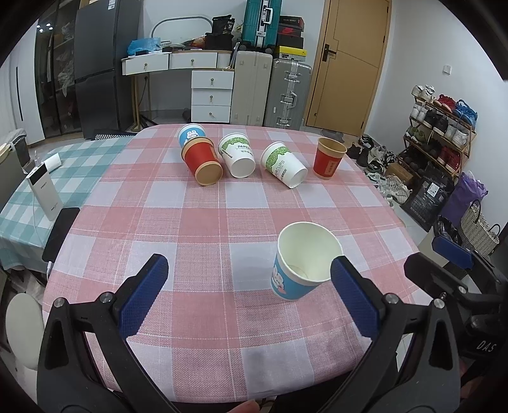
the red cup @ column 198, row 152 width across ... 2.3 inches
the cartoon rabbit @ column 277, row 278 camera distance ... 7.9 inches
the blue paper cup @ column 191, row 131 depth value ... 16.7 inches
